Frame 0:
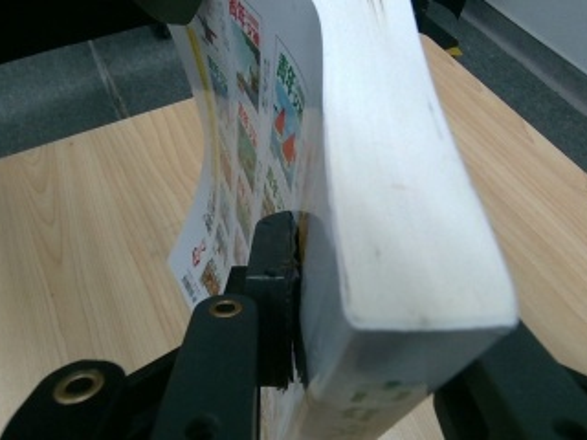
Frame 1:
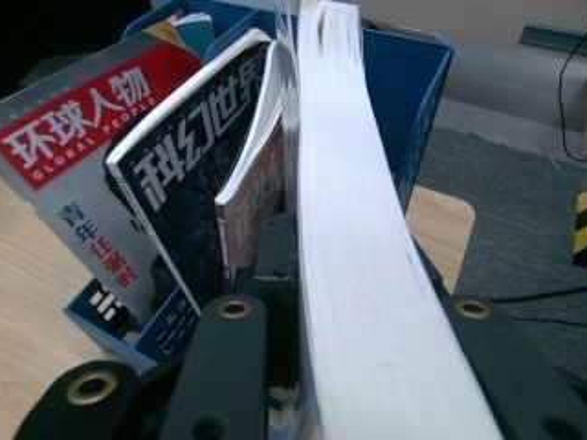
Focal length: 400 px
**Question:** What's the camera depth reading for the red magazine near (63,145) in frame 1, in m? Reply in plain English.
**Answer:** That's 0.318 metres.

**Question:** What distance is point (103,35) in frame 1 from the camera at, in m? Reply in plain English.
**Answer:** It's about 1.595 metres away.

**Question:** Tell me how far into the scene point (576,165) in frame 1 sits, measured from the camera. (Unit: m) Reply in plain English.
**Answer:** 1.408 metres.

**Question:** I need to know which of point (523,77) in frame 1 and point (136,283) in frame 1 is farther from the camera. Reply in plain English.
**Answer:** Point (523,77) in frame 1 is more distant.

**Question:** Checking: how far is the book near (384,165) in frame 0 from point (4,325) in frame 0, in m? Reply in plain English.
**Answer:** Around 0.335 metres, point to point.

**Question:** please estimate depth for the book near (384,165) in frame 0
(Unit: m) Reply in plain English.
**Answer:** The depth is 0.062 metres.

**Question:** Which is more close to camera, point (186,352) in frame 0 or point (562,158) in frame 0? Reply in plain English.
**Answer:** Point (186,352) in frame 0, it seems.

